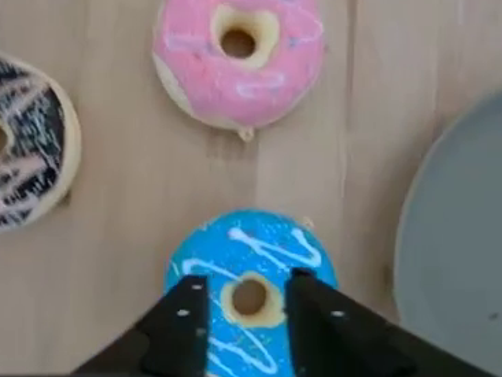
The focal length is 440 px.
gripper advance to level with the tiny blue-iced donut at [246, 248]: 3.6 inches
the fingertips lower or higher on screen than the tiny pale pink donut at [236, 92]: lower
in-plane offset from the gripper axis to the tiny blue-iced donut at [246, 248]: right 0.3 inches, down 1.3 inches
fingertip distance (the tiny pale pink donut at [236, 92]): 4.6 inches
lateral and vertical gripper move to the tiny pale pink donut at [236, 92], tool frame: right 0.2 inches, up 1.4 inches
